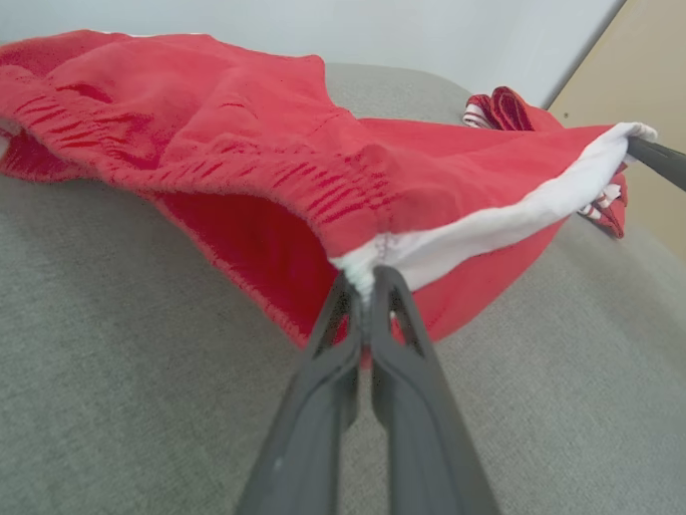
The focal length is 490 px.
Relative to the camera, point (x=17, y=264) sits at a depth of 16.2 cm.
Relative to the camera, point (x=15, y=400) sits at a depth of 13.2 cm.
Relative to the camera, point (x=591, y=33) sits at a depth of 115.2 cm.
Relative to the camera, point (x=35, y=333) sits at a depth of 14.8 cm.
